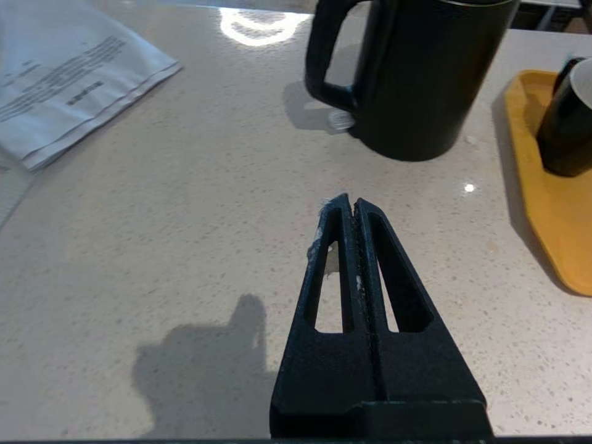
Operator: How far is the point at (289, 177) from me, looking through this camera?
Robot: Somewhere near 42.9 centimeters.
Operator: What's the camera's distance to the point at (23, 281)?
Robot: 37.0 centimeters.
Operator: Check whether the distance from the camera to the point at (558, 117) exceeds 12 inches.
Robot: yes
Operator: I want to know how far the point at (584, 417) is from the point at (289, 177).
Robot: Somewhere around 34.4 centimeters.
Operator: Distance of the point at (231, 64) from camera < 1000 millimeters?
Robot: yes
